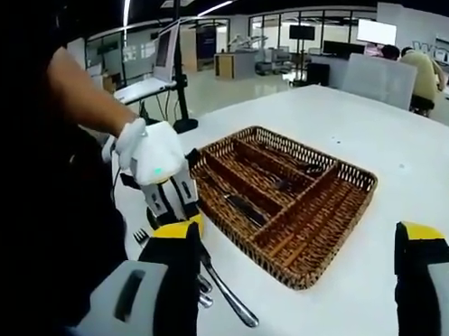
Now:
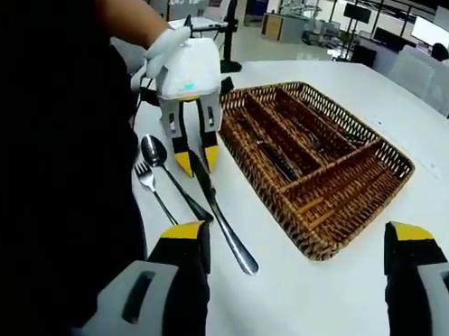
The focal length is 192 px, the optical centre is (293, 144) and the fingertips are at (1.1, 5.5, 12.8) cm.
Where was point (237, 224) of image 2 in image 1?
[232, 282]
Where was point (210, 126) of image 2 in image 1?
[188, 198]
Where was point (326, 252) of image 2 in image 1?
[304, 281]
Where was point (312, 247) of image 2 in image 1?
[291, 281]
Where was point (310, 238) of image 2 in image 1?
[285, 274]
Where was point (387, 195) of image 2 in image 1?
[355, 213]
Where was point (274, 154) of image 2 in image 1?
[242, 205]
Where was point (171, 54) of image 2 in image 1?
[135, 146]
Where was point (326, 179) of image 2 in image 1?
[293, 215]
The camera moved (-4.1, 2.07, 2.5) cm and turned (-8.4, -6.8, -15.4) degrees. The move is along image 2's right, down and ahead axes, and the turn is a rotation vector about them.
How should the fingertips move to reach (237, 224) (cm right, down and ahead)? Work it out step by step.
In image 1: (232, 282)
Lens distortion: too large to triangulate
Estimated depth ≈ 22.5 cm
Right of the camera ≈ -7.2 cm
Down from the camera ≈ 10.3 cm
From the fingertips = (right, down, depth) - fingertips = (-7.2, 10.3, 22.5) - (1.1, 5.5, 12.8) = (-8.3, 4.8, 9.7) cm
Between the fingers? no
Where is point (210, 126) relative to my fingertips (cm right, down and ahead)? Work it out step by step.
In image 1: (188, 198)
Lens distortion: too large to triangulate
Estimated depth ≈ 24.7 cm
Right of the camera ≈ -11.5 cm
Down from the camera ≈ -2.4 cm
From the fingertips = (right, down, depth) - fingertips = (-11.5, -2.4, 24.7) - (1.1, 5.5, 12.8) = (-12.6, -7.9, 11.9) cm
Between the fingers? no
